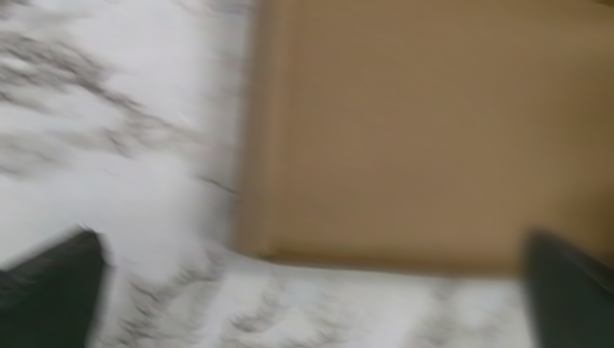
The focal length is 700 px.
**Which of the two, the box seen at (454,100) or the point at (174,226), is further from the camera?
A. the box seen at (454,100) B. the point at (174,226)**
A

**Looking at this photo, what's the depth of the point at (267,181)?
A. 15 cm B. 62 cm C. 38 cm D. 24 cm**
D

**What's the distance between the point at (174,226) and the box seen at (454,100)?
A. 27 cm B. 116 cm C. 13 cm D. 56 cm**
C

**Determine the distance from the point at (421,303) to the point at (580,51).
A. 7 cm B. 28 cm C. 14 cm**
C

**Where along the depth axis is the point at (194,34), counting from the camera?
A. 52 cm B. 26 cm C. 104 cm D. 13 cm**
B

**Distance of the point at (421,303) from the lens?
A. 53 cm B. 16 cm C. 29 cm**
C

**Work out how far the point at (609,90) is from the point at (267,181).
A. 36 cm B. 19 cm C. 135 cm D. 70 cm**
B

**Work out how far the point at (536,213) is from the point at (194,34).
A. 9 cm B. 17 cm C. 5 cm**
B

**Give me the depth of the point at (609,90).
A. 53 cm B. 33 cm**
B

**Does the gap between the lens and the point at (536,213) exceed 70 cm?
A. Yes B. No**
B

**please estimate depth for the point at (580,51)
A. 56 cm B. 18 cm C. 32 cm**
C

